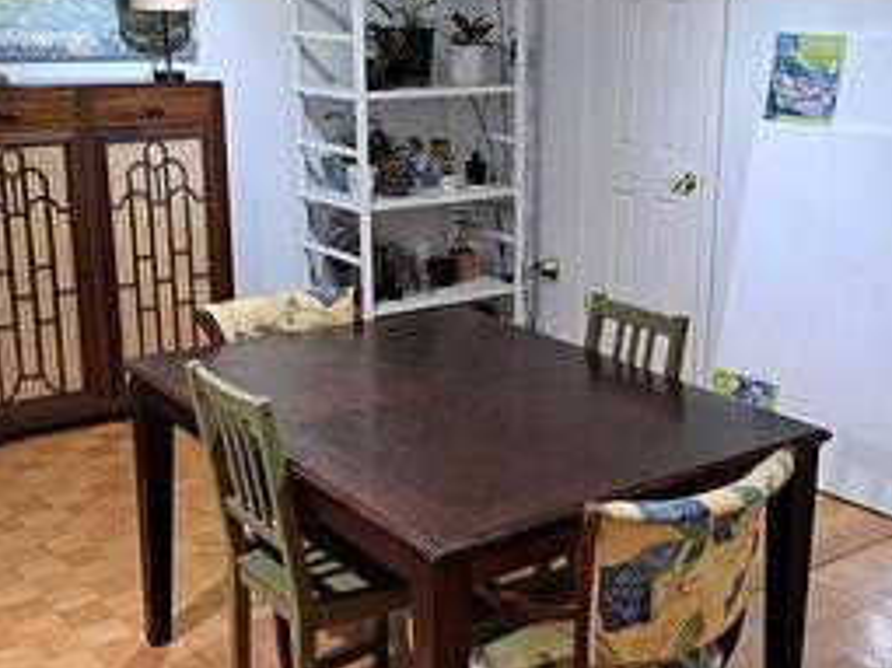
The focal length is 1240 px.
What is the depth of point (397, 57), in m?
4.90
